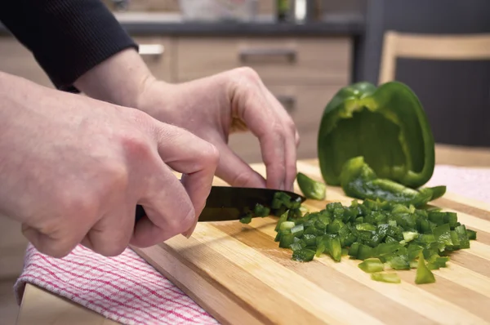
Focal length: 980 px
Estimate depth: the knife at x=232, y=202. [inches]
24.6 in
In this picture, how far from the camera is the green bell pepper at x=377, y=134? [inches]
30.2 in
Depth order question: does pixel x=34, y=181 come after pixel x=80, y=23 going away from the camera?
nope
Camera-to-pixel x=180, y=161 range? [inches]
19.8 in
